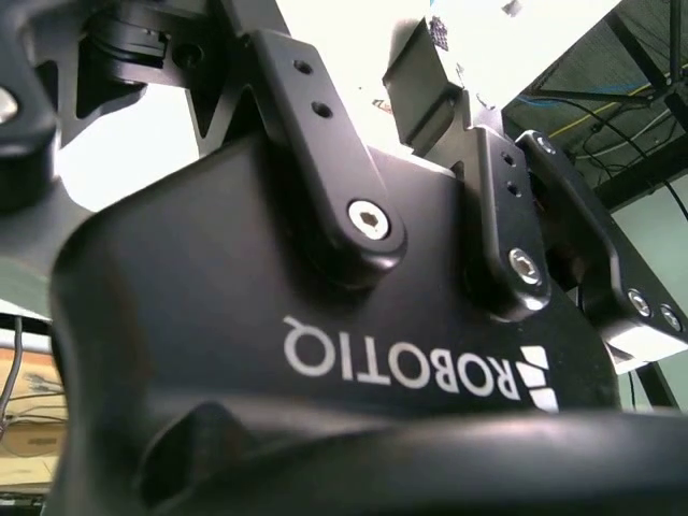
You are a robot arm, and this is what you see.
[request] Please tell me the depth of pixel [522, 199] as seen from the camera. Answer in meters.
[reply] Pixel [522, 199] sits about 0.107 meters away.
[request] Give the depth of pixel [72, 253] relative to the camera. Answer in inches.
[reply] It's roughly 2.5 inches from the lens.
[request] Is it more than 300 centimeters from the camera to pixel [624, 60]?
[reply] no
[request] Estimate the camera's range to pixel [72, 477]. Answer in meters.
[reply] 0.054 meters, roughly.
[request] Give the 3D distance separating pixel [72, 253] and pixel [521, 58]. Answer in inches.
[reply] My estimate is 8.9 inches.
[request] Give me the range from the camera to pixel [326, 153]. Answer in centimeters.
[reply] Approximately 8.0 centimeters.
